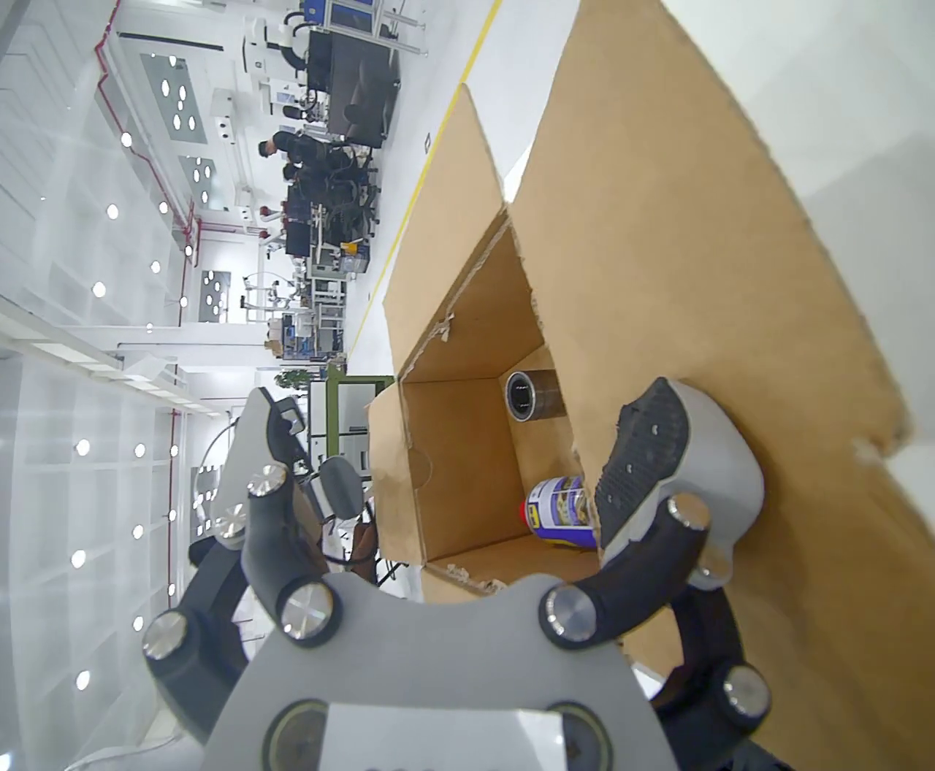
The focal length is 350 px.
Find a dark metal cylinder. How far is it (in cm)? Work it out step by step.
Position in the image: (531, 395)
Edges: (530, 370), (537, 421)
Size in pixels = √((537 − 530)² + (421 − 370)²) = 51 px
Actual size ≈ 5.2 cm
Depth = focal length × actual size / size in pixels = 350 × 5.2 / 51 = 35.7 cm
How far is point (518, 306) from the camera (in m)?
0.292
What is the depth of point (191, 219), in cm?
556.5
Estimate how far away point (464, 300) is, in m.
0.279
